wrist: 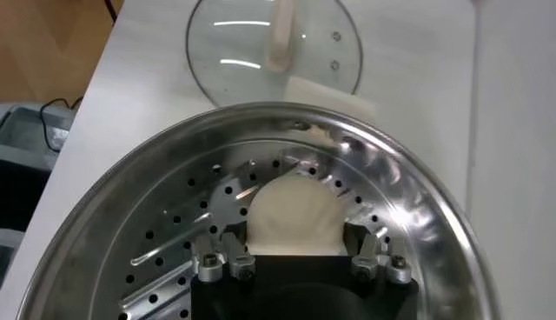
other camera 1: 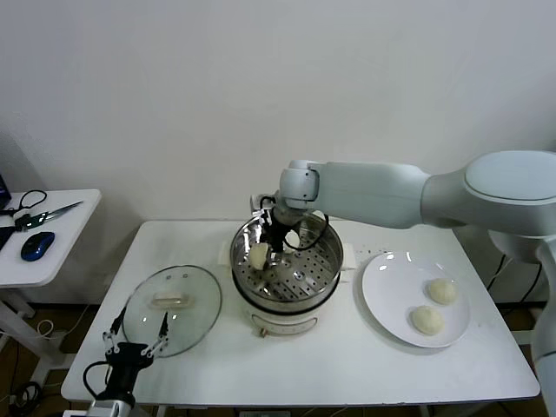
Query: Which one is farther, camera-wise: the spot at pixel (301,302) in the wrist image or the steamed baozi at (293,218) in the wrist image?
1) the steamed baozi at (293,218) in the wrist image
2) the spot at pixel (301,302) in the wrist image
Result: 1
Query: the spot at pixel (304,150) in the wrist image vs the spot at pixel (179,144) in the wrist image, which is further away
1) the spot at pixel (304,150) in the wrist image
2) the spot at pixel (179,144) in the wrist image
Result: 1
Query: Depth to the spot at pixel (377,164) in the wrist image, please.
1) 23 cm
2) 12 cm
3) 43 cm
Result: 1
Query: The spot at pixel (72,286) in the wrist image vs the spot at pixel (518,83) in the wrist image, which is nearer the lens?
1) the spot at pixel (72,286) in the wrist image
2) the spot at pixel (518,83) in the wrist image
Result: 1
